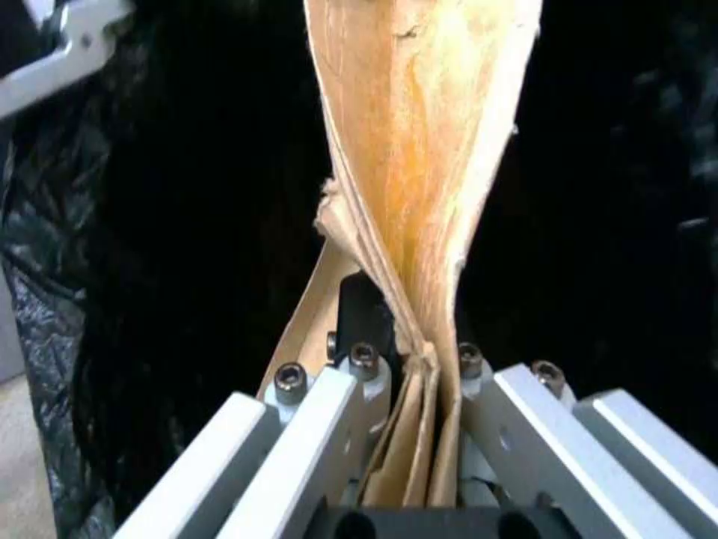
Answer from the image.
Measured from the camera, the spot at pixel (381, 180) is 0.13 meters away.
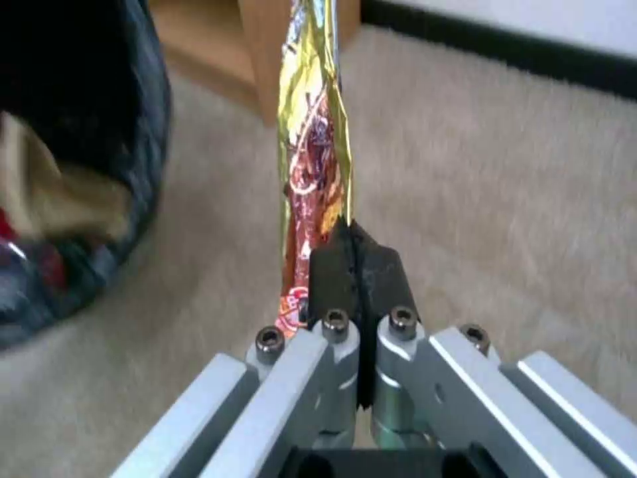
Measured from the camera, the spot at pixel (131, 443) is 0.35 meters away.
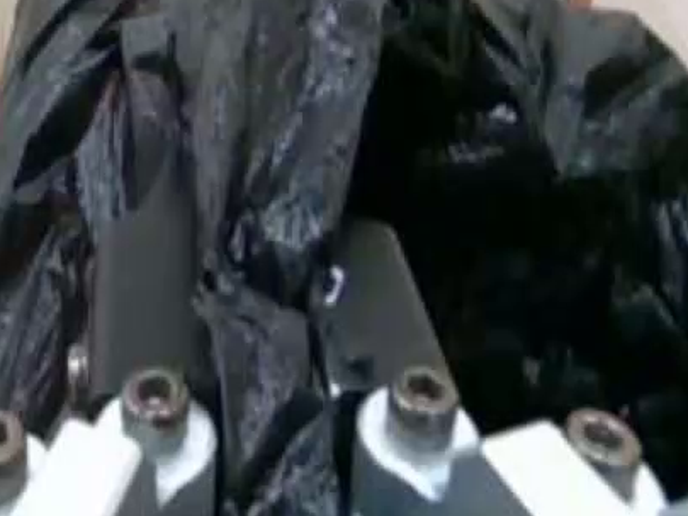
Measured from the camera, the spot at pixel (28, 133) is 0.13 meters away.
